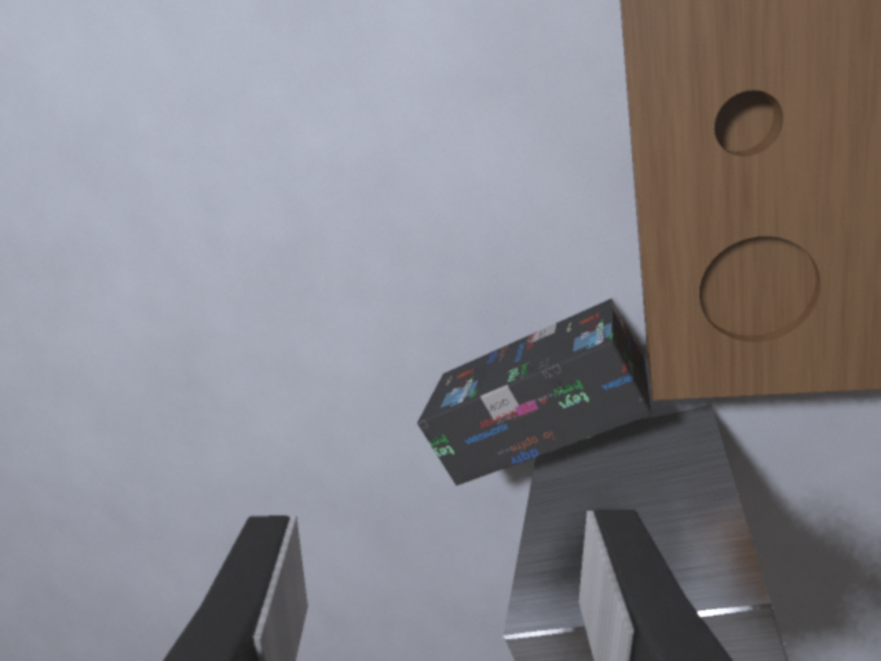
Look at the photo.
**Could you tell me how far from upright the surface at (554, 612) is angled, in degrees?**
0

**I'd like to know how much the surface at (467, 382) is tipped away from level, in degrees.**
90

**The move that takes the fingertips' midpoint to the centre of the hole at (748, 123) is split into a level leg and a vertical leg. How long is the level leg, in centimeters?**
9.5

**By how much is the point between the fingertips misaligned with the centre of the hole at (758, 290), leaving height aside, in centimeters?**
8.2

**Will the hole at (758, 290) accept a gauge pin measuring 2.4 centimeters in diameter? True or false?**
true

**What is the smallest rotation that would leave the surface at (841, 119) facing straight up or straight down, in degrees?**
0

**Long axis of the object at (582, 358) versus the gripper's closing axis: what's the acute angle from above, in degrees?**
30

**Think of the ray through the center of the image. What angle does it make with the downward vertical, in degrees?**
26

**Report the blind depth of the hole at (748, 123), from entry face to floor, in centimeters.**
1.4

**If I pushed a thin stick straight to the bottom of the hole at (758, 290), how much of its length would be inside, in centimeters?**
0.6

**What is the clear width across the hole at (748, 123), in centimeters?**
2.1

